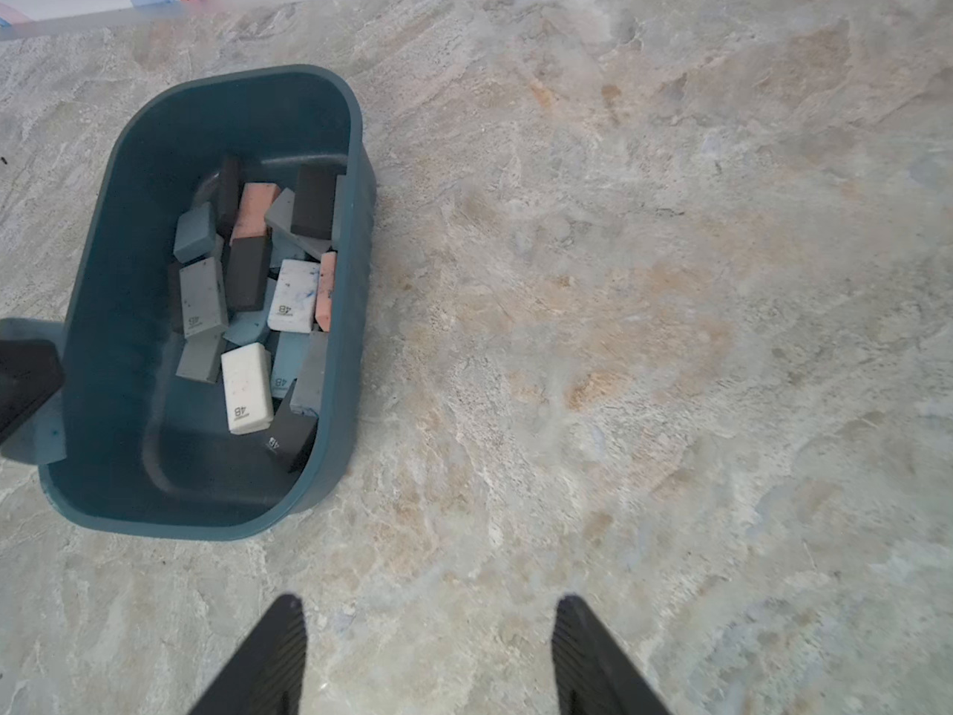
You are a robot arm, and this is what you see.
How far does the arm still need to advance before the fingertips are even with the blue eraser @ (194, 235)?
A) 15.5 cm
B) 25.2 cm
B
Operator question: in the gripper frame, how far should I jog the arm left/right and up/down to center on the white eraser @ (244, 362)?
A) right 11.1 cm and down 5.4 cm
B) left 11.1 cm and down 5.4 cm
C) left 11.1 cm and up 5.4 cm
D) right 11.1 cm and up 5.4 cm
B
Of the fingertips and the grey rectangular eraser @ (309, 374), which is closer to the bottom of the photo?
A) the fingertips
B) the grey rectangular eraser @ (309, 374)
A
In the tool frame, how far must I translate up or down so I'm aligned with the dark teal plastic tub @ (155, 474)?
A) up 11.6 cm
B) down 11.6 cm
B
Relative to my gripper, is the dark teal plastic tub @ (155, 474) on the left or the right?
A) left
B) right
A
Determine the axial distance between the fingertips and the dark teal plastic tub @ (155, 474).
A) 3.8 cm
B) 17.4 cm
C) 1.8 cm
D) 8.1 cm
B
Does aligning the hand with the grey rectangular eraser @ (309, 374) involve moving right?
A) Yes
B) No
B
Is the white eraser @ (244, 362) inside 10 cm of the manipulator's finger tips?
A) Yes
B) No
B
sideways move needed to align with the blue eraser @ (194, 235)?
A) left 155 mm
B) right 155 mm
A
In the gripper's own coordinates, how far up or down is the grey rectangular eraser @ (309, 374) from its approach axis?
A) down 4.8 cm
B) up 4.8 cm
A
